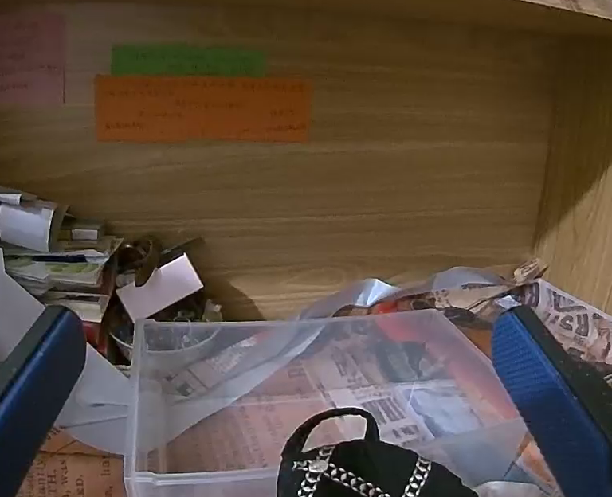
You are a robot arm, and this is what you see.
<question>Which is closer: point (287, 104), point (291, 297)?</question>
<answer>point (287, 104)</answer>
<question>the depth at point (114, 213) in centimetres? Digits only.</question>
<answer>44.6</answer>
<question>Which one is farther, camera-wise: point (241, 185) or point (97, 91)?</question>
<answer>point (241, 185)</answer>
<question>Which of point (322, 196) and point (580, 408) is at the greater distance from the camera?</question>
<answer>point (322, 196)</answer>
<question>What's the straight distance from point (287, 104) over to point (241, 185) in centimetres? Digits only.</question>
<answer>9.0</answer>
